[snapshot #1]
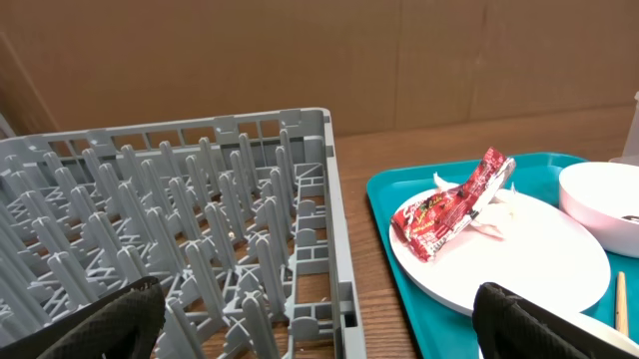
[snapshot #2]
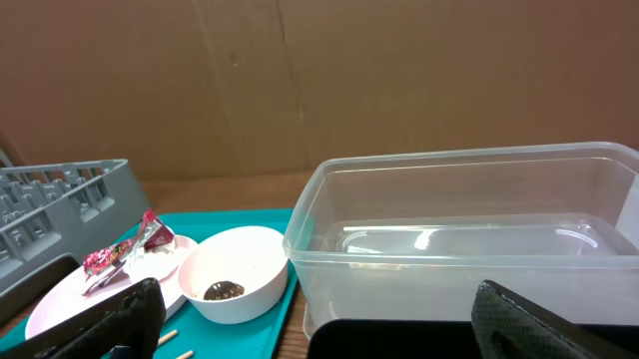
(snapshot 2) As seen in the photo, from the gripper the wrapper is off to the left.
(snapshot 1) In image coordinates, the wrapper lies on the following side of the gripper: right.
